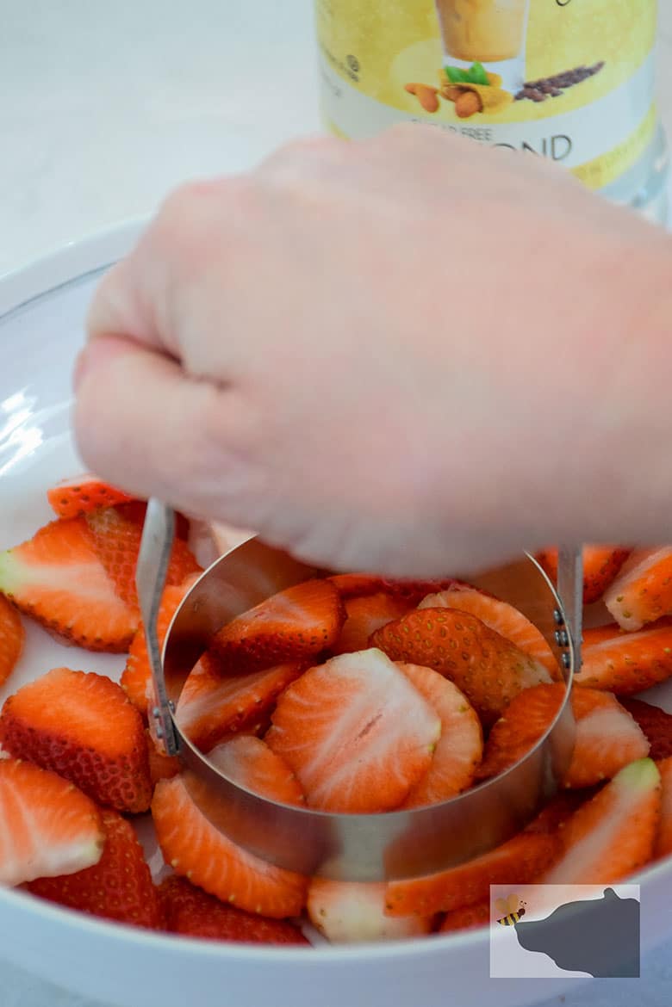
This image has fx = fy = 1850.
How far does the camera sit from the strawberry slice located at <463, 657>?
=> 37.7 centimeters
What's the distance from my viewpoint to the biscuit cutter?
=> 34.8 centimeters
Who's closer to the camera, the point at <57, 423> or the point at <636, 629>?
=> the point at <636, 629>
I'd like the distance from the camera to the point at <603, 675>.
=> 38.4 centimeters
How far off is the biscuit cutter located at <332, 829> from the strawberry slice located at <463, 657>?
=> 5.0 centimeters
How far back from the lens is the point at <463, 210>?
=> 28.4 centimeters
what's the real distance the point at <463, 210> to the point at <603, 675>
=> 13.3 centimeters
